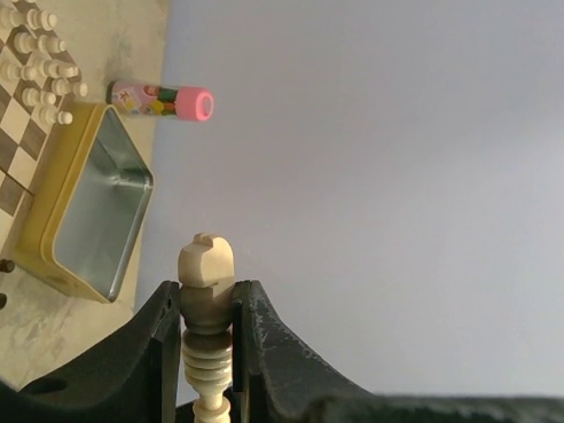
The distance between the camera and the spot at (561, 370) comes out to 772 mm.
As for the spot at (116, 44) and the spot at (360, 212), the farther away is the spot at (360, 212).
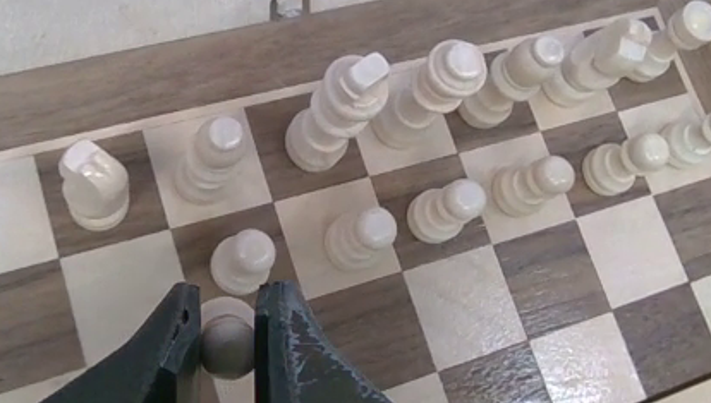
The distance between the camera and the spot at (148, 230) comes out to 200 mm.
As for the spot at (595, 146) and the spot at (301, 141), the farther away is the spot at (595, 146).
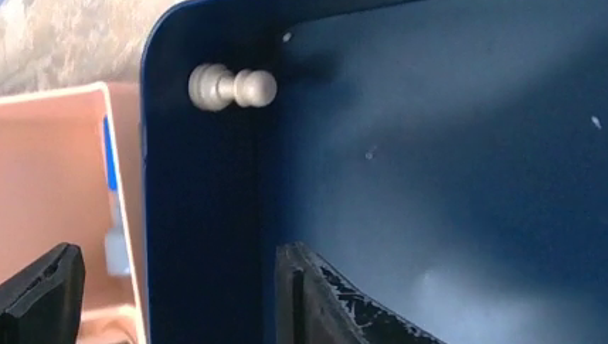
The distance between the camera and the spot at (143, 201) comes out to 178 mm.
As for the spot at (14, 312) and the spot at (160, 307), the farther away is the spot at (160, 307).
